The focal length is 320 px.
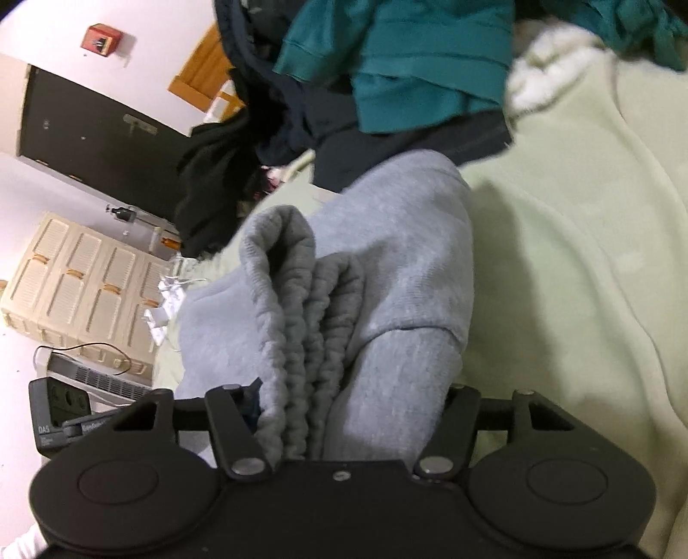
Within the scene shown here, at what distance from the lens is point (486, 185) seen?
0.218m

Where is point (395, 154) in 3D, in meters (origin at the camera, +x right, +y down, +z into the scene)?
(0.049, -0.137, 0.288)

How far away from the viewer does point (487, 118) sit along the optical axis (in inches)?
8.65

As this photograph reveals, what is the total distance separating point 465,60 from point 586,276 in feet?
0.662

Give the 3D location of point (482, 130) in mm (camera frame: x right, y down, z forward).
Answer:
(113, -137, 224)

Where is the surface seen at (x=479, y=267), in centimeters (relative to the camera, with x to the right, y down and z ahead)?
(9.0, -1.9, 20.2)

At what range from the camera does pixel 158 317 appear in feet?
2.423

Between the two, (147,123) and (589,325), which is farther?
(147,123)

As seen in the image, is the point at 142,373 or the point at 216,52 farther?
the point at 142,373

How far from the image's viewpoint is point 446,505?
0.144ft

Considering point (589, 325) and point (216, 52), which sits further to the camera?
point (216, 52)

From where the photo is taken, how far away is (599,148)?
0.151 metres

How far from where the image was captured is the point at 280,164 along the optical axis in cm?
51.2

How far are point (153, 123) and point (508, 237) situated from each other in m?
2.042

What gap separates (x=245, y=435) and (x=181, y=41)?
1850mm

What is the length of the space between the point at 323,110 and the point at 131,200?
2.218 m

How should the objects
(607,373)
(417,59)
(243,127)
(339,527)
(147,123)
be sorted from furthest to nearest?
(147,123) > (243,127) > (417,59) > (607,373) > (339,527)

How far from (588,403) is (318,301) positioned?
0.145 meters

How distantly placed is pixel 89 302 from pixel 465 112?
6.269 ft

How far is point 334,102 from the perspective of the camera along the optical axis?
1.122 feet

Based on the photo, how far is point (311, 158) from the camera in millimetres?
469

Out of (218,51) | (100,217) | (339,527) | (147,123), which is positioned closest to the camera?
(339,527)

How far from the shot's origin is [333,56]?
0.275m
